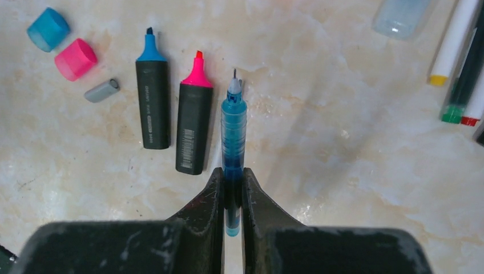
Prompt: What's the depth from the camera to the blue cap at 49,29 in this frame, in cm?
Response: The depth is 21.9 centimeters.

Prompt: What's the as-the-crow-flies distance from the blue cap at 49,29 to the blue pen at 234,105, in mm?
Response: I get 231 millimeters.

